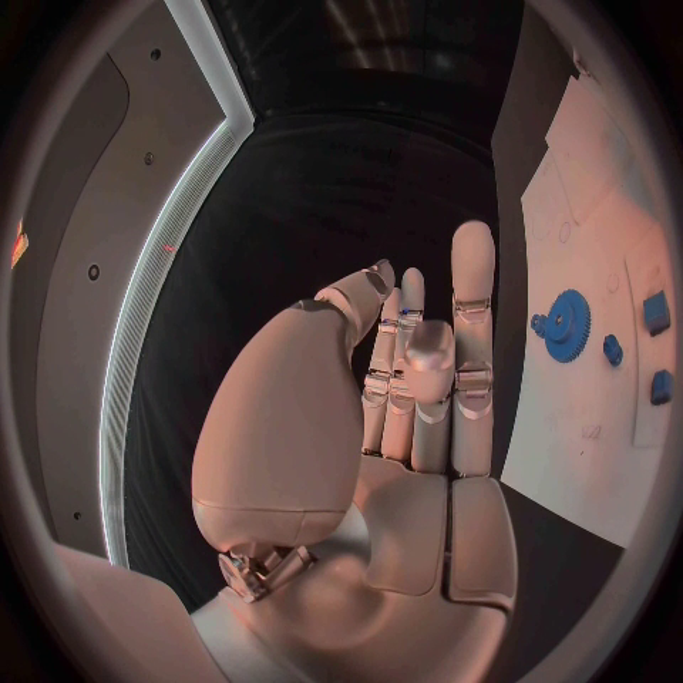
* **depth at point (303, 167) (metres):** 0.769
* **point (407, 234) distance from lens (metres):** 0.586
* **point (352, 222) distance from viewpoint (metres):** 0.644
* **depth reading for point (407, 143) (metres):** 0.670
* **distance from point (407, 143) to point (214, 336) (metres):** 1.078
* **sensor-to-point (214, 336) distance (metres):** 0.709
